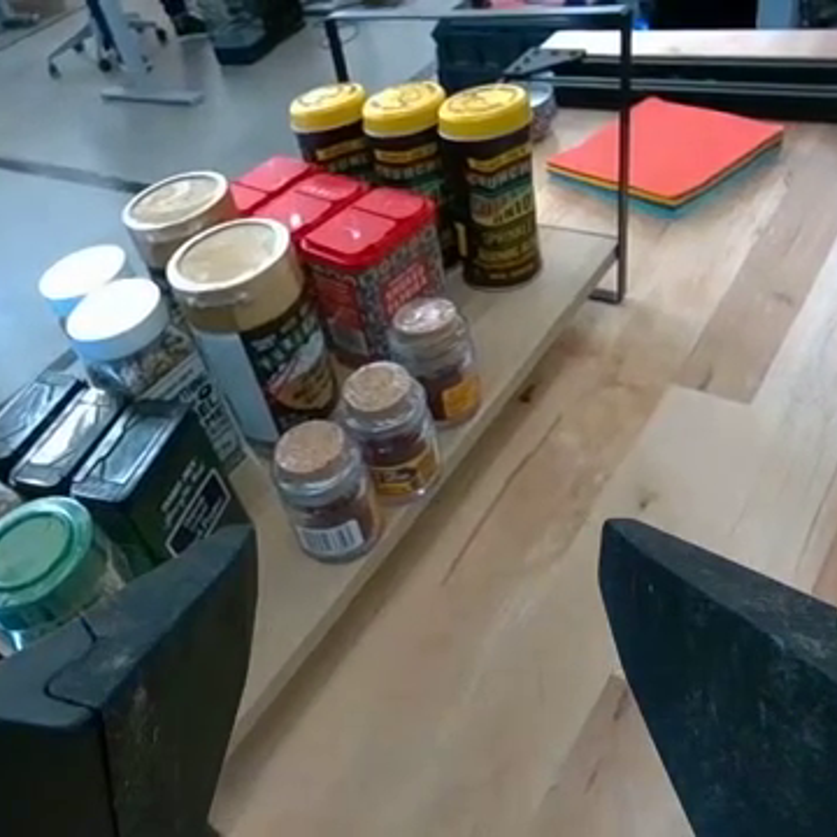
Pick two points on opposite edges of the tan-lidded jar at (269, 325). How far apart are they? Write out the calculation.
True size ≈ 5.4 cm
Edges: (204, 353), (313, 307)
Size in the image = √((313 − 204)² + (353 − 307)²) = 118 px
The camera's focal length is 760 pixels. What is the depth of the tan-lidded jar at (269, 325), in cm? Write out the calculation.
Depth = focal length × true size / size in the image = 760 × 5.4 / 118 = 34.8 cm
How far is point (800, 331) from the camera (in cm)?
43.8
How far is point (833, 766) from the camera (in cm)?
6.1
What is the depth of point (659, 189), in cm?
54.9
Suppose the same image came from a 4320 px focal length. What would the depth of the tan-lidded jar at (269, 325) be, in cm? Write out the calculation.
Depth = focal length × true size / size in the image = 4320 × 5.4 / 118 = 197.7 cm
